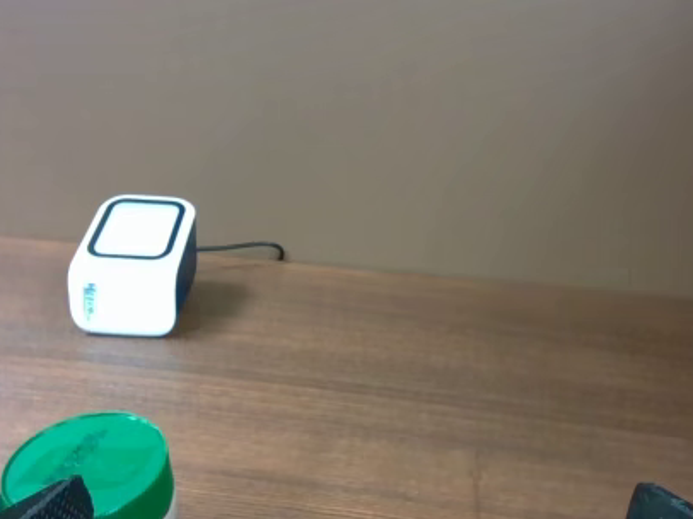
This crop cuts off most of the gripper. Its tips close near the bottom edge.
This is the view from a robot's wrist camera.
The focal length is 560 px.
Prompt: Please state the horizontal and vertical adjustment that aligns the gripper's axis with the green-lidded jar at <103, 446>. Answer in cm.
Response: left: 11.1 cm, then down: 8.3 cm

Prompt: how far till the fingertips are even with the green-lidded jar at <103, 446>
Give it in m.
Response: about 0.118 m

